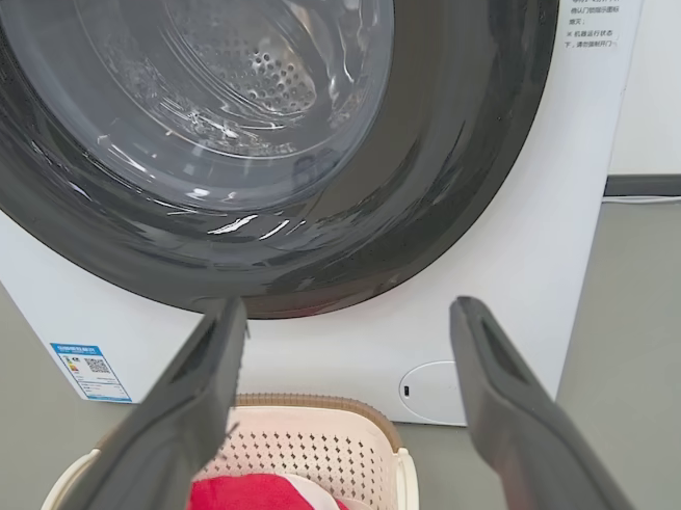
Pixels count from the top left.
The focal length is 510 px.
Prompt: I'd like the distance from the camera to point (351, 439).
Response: About 511 mm.

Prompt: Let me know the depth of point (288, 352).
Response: About 546 mm.

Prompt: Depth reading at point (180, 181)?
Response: About 451 mm.

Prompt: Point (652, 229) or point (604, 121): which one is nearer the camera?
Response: Point (604, 121).

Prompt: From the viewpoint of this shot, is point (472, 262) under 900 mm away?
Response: Yes.

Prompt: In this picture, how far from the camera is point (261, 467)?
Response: About 548 mm.

